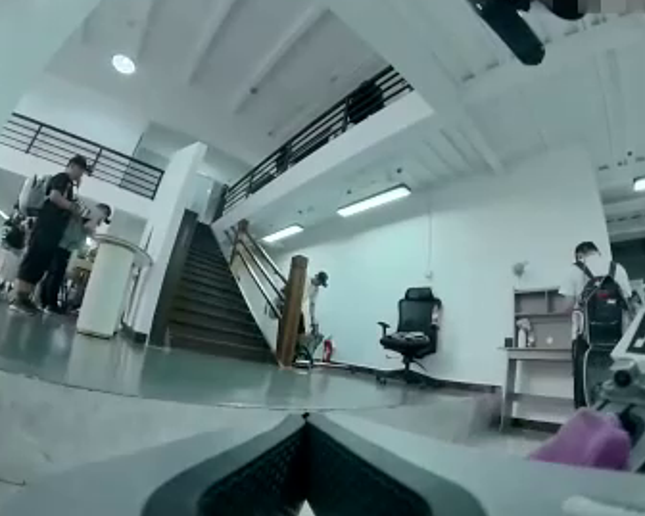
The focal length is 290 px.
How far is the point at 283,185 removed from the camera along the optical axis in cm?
438.1

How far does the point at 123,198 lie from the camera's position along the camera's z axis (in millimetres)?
5517

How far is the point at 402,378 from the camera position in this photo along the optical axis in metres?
3.158

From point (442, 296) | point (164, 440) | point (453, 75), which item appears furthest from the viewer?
point (442, 296)

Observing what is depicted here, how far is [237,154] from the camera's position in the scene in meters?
7.574

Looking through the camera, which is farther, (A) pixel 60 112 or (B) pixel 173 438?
(A) pixel 60 112

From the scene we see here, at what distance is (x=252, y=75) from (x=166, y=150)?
3.402 metres

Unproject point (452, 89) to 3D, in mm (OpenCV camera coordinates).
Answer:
(1154, -1511, 2291)

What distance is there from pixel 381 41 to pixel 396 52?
5.97 inches

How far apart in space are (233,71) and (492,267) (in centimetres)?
669.9

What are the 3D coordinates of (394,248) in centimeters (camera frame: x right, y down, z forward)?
(102.9, -14.2, 409.1)

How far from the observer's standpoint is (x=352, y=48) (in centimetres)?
513.2

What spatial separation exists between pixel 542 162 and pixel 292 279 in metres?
3.177

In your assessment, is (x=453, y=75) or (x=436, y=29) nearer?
(x=436, y=29)

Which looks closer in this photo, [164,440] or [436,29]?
[164,440]

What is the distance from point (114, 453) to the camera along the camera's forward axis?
57.7cm

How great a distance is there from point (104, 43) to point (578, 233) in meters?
8.983

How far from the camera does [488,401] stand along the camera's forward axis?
2.193 meters

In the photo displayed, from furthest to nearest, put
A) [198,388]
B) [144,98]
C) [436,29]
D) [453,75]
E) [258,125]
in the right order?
[258,125]
[144,98]
[453,75]
[436,29]
[198,388]

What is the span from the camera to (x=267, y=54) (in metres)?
5.516

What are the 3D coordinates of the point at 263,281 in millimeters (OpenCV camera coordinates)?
(-895, 349, 4356)

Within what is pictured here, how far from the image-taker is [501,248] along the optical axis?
2.916m

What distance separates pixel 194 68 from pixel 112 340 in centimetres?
651.9
